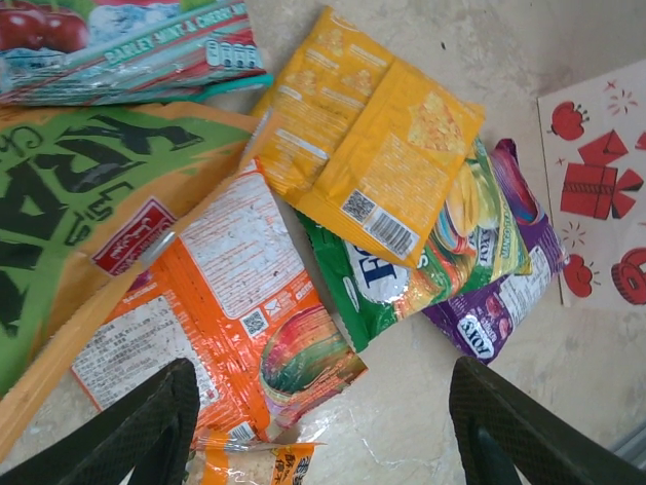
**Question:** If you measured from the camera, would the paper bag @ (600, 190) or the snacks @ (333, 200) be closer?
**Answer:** It's the snacks.

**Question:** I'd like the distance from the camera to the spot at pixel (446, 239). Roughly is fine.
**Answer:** The camera is 10 inches from the spot at pixel (446, 239).

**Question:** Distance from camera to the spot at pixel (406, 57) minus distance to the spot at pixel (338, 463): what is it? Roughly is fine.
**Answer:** Roughly 2 inches farther from the camera.

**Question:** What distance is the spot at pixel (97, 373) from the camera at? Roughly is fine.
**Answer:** 7 inches, roughly.

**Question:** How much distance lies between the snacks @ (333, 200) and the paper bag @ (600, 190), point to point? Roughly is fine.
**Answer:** I'd say 11 inches.

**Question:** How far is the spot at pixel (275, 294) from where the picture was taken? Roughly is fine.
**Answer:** The depth is 8 inches.

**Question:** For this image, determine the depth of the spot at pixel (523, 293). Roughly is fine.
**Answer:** Somewhere near 13 inches.

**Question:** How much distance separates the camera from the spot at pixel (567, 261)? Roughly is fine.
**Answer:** Roughly 14 inches.

